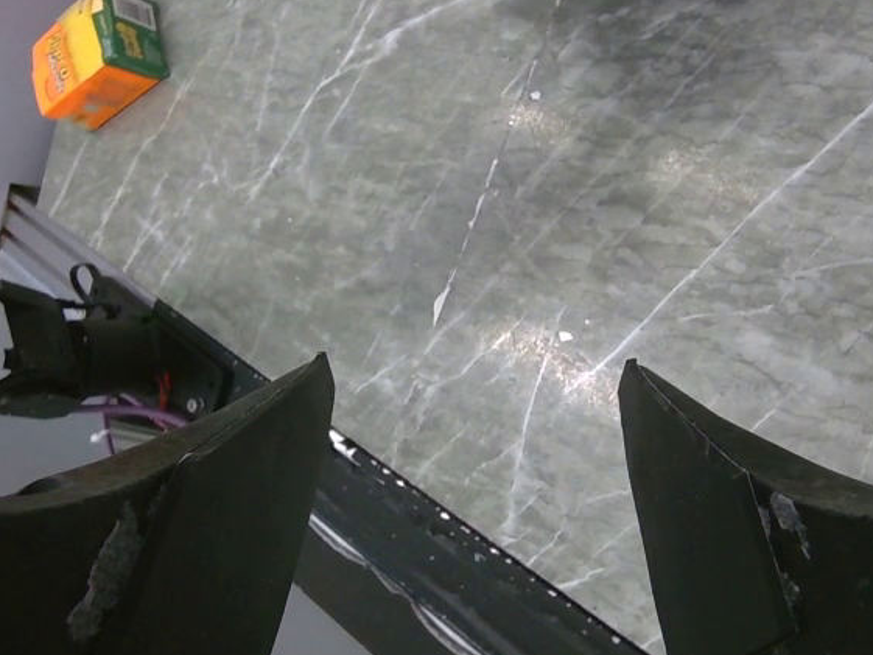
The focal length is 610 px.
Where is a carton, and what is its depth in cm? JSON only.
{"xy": [98, 59], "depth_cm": 49.6}
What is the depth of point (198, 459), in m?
0.086
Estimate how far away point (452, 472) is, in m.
0.383
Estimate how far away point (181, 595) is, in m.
0.080
